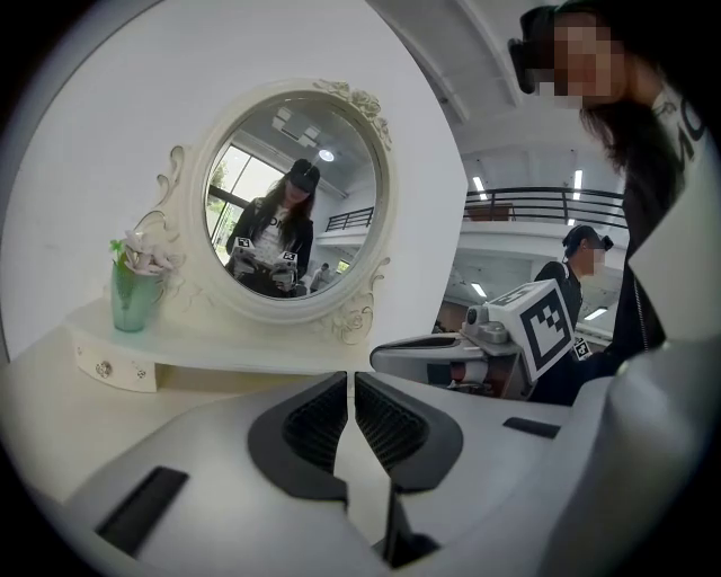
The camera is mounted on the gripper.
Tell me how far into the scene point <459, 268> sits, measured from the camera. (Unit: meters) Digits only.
3.951
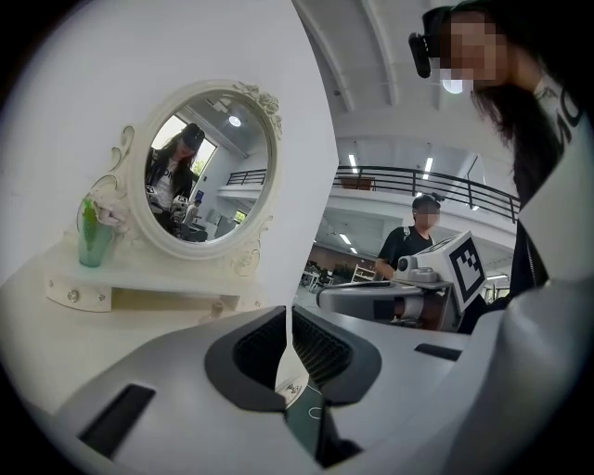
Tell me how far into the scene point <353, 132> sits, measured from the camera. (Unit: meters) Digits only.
3.777
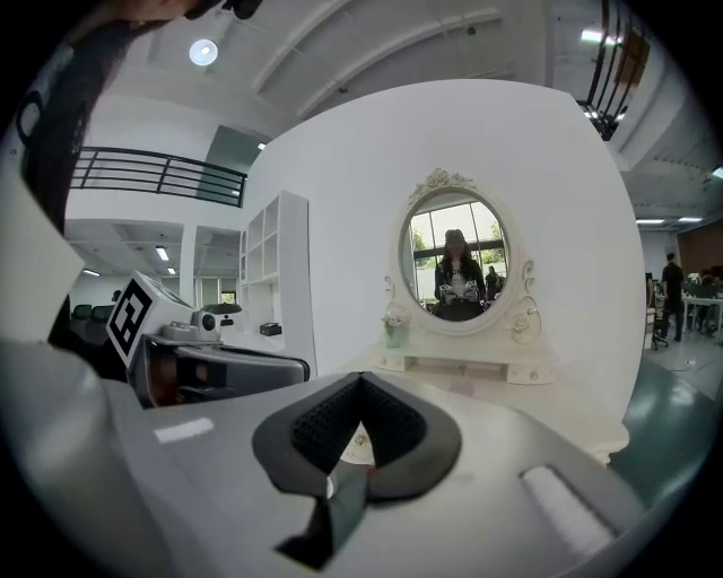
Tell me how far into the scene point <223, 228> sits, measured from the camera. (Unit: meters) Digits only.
2.389
